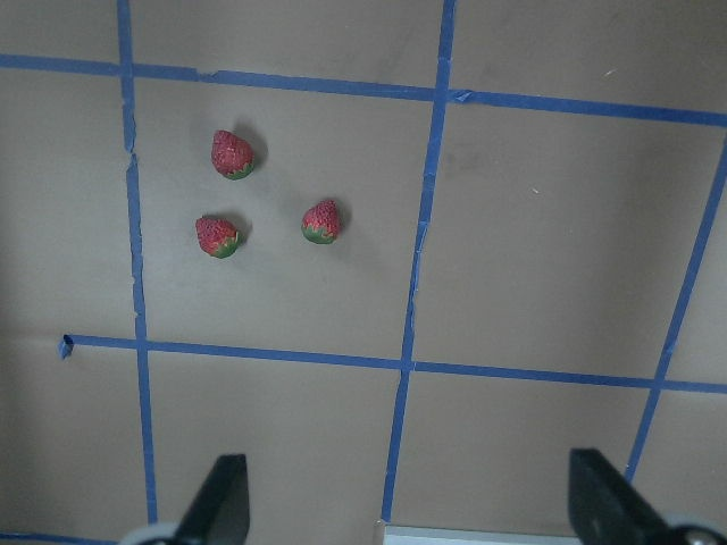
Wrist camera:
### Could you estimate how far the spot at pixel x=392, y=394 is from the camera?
around 49.4 centimeters

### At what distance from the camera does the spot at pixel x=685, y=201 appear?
around 43.1 centimeters

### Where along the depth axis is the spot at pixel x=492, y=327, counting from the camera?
around 47.0 centimeters

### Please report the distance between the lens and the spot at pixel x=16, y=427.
around 51.2 centimeters

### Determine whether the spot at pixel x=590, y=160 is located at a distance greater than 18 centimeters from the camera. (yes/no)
yes

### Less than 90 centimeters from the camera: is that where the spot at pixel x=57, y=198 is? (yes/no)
yes

